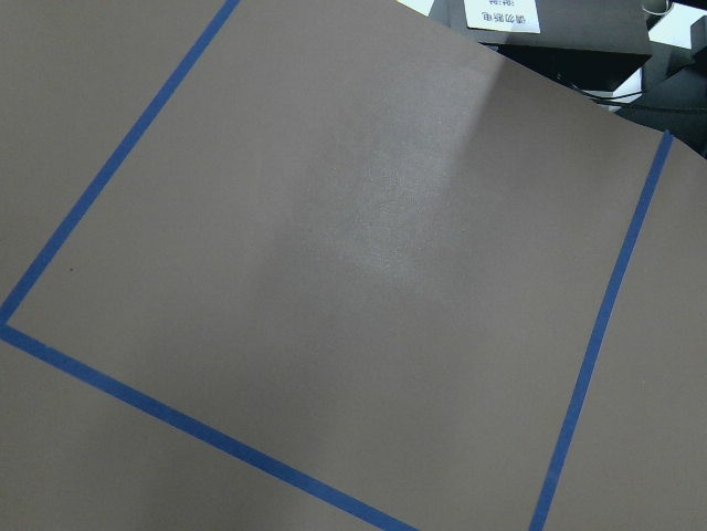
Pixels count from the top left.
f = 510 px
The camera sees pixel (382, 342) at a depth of 38.2 cm.
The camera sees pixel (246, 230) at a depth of 39.0 cm.
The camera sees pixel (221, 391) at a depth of 35.7 cm.
